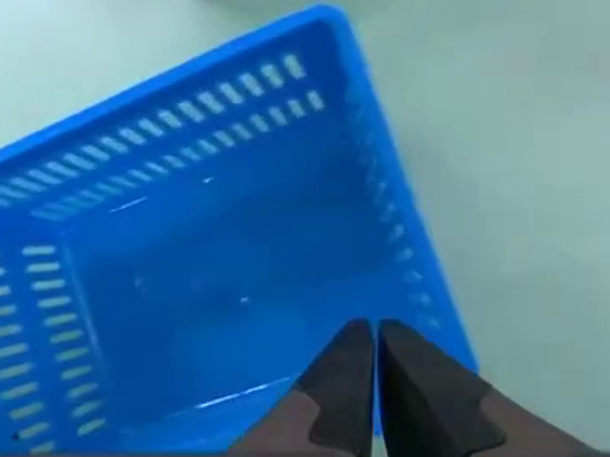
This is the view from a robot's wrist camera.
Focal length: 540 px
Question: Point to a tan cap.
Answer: I can't tell, because I don't see any tan cap.

Question: Give me the direct distance from the spot at pixel (351, 132) to the blue basket at pixel (172, 228). Use inches. A rough figure will do. Tell me briefly.
Answer: ~3 in

Question: Using depth, how far is the spot at pixel (285, 276) from the spot at pixel (103, 366), in inches? A rough figure will do. Tell me briefly.
Answer: Around 3 in.

Question: Depth reading at the spot at pixel (24, 230), in inches? A rough figure will do. Answer in a sentence.
Answer: The depth is 8 in.

